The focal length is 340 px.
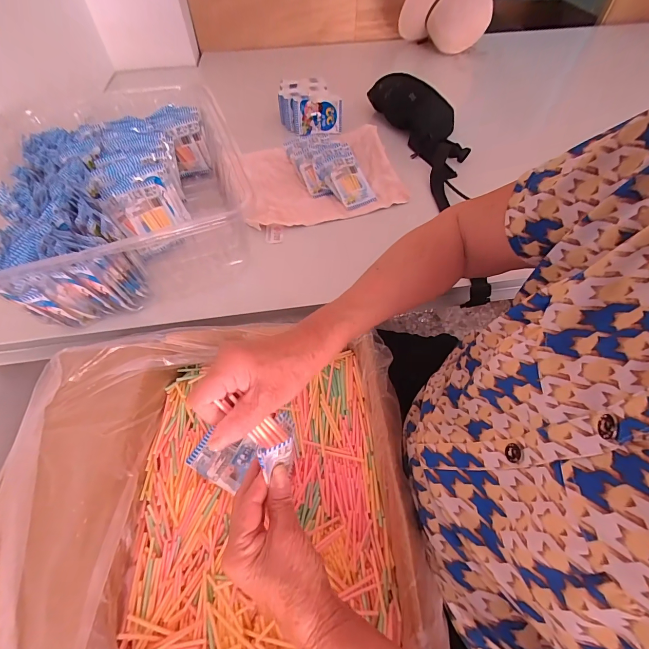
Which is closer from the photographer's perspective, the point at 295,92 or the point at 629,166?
the point at 629,166

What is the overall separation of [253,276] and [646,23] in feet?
5.73

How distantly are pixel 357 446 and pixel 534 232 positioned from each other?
0.29m

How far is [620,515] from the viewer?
18.2 cm

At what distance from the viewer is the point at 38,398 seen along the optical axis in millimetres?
380

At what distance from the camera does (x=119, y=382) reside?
1.288 feet

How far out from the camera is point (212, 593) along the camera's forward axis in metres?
0.35

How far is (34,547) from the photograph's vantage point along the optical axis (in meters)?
0.30

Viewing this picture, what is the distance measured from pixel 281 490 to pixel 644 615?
9.31 inches

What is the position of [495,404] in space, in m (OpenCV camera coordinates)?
(0.150, 0.070, 0.294)

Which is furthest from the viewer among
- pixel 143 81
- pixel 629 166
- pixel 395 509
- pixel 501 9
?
pixel 501 9

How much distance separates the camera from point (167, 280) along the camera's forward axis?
1.594 ft

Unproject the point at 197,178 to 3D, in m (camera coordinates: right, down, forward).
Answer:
(-0.255, -0.293, 0.674)

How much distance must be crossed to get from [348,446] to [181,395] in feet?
0.74

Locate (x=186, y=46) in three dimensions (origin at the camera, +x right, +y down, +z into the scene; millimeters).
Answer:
(-459, -922, 1112)

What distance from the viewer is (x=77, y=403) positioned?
1.239ft

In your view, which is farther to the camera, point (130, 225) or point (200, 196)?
point (200, 196)

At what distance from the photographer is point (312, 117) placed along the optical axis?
0.77m

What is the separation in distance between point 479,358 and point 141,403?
374 mm

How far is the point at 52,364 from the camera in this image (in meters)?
0.41

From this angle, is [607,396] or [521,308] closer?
[607,396]

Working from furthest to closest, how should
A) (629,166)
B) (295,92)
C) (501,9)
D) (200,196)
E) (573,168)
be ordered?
(501,9) > (295,92) > (200,196) > (573,168) > (629,166)

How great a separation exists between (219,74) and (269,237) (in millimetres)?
982
